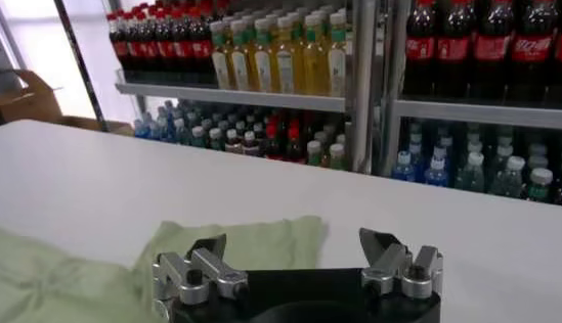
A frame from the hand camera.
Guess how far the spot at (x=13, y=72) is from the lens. Around 259.5 centimeters.
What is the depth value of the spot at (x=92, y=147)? Estimated at 57.9 centimeters.
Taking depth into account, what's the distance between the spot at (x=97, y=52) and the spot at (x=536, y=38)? roughly 231.2 centimeters
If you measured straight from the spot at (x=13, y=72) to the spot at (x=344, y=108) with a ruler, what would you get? I'd say 283.4 centimeters.
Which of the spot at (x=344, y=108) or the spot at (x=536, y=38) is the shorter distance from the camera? The spot at (x=536, y=38) is in front.
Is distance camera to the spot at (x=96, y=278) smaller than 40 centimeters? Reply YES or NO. YES
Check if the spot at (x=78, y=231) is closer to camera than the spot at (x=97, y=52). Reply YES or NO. YES
